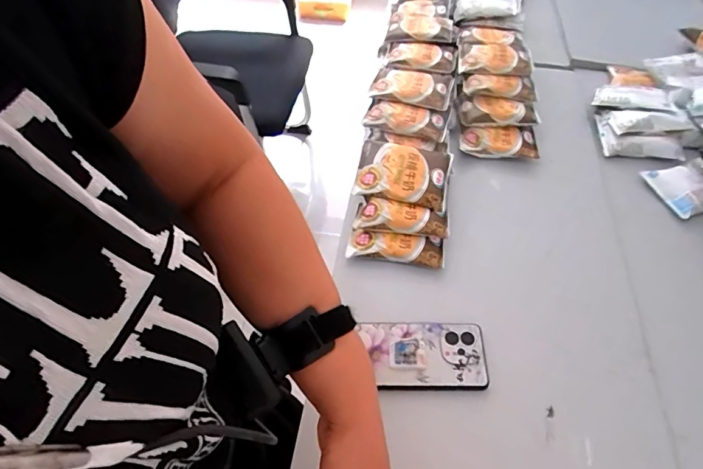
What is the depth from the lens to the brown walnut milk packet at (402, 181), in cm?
63.2
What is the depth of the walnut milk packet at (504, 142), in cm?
73.4
